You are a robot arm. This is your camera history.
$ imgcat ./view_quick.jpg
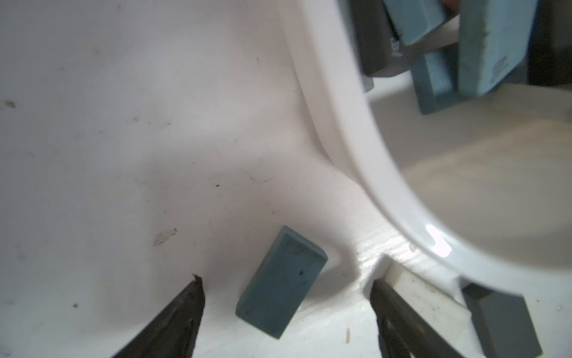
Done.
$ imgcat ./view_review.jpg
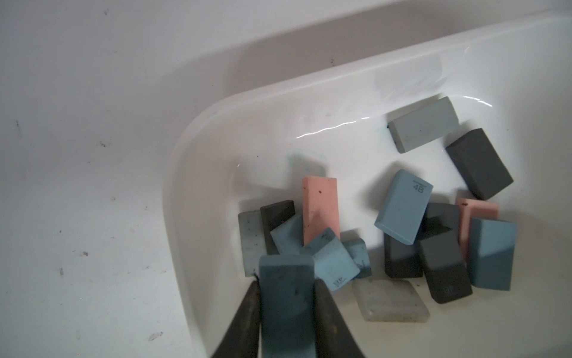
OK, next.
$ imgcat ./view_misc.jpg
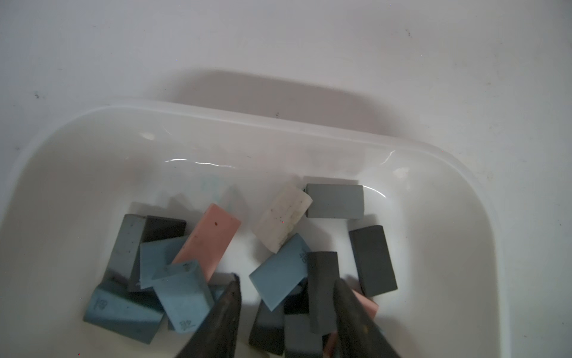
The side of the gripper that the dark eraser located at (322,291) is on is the right.
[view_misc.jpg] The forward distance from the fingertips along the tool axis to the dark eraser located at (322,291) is three centimetres.
